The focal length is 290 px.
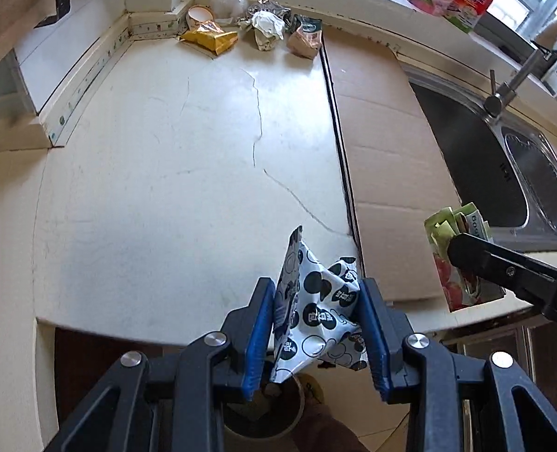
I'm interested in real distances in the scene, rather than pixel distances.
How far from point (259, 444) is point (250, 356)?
948 mm

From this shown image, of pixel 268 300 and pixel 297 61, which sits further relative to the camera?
pixel 297 61

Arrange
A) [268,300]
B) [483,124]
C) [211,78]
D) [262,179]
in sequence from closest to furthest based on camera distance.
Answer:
[268,300]
[262,179]
[211,78]
[483,124]

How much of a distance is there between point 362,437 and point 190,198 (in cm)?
102.4

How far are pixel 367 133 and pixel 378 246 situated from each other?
15.4cm

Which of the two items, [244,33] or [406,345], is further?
[244,33]

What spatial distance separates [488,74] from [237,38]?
0.633m

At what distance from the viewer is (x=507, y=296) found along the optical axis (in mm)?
273

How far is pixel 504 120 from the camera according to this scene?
20.96 inches

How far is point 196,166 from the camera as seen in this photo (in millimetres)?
272

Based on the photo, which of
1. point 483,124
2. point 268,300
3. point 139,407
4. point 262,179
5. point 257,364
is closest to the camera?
point 139,407

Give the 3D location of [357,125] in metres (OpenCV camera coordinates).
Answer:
(0.097, -0.125, 0.334)

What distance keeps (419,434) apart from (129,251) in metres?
0.239

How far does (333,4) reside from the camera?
42.8cm

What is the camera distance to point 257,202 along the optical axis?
268mm

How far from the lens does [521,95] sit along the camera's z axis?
544 millimetres

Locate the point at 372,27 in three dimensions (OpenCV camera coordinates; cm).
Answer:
(17.9, -40.6, 45.9)

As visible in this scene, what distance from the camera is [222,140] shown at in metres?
0.293

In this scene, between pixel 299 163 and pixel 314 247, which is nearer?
pixel 314 247

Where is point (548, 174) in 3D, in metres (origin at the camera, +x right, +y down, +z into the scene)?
(0.735, -0.136, 0.516)

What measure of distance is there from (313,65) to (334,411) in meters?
1.004

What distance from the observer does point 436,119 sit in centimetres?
54.9

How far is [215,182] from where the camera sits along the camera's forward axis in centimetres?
26.8
